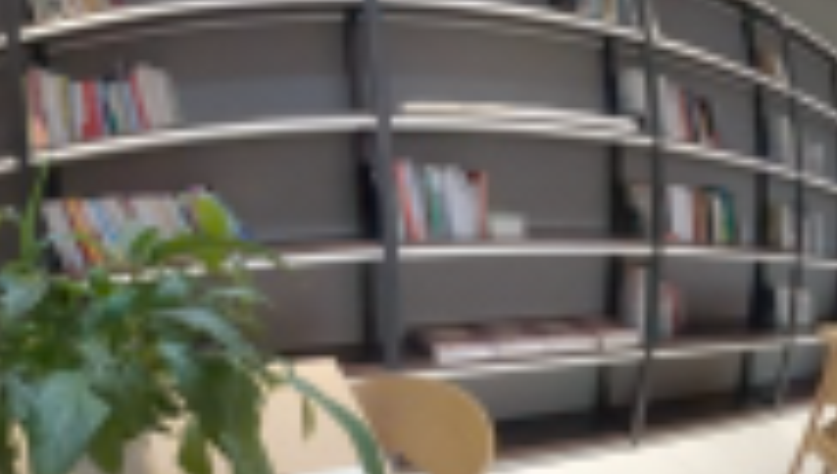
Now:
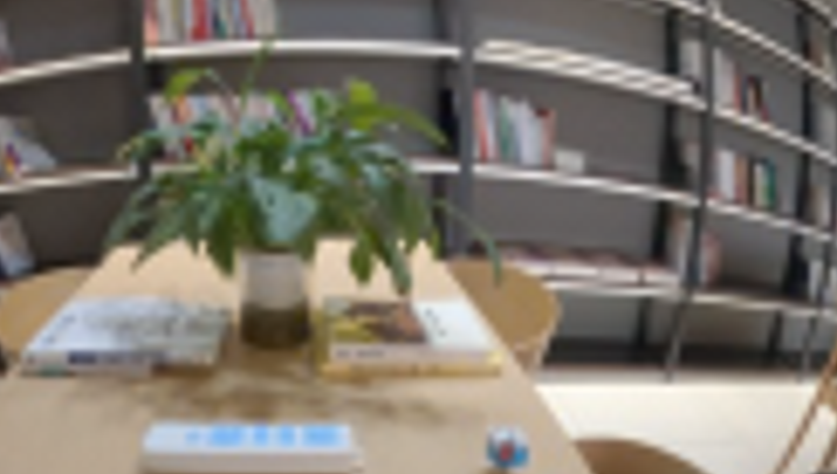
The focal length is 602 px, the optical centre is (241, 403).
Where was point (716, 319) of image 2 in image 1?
[682, 371]
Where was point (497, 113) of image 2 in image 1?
[422, 184]
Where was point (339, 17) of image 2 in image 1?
[243, 96]
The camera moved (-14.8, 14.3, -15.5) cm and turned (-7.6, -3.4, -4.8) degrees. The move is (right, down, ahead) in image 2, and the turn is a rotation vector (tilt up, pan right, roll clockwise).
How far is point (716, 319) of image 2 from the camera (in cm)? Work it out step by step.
In image 1: (682, 371)
Lens distortion: too large to triangulate
Depth ≈ 230.5 cm
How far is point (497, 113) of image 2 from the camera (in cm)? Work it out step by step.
In image 1: (422, 184)
Lens distortion: too large to triangulate
Depth ≈ 183.8 cm
